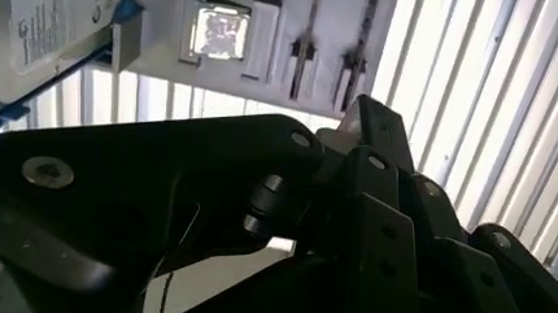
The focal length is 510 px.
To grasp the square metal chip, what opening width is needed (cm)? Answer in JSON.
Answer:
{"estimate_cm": 3.3}
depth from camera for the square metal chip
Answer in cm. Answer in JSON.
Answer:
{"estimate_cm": 33.6}
